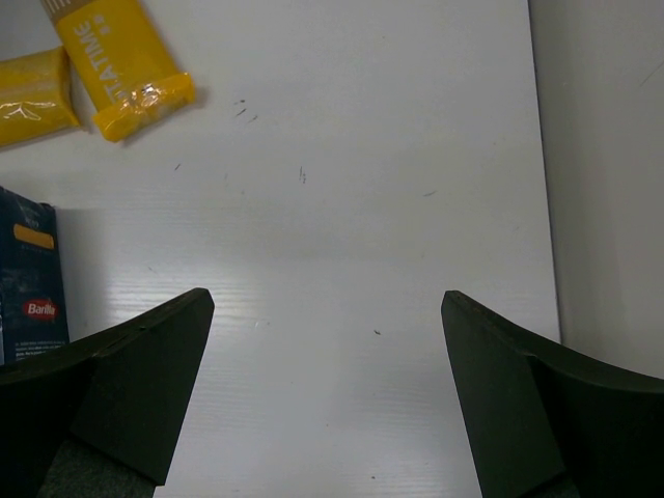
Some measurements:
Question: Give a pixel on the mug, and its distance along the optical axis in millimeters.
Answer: I don't see a mug.

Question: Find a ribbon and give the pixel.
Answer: This photo doesn't show any ribbon.

